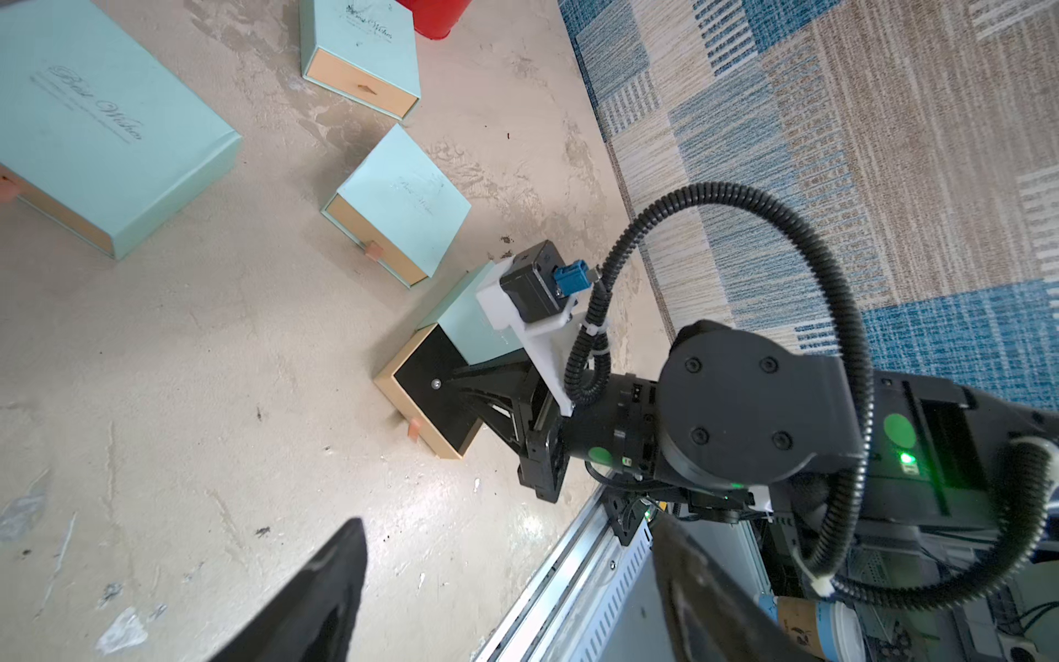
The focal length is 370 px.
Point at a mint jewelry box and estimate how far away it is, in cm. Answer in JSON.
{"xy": [358, 35], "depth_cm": 30.3}
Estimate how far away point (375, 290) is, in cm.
30.4
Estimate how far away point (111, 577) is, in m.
0.176
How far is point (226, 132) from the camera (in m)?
0.213
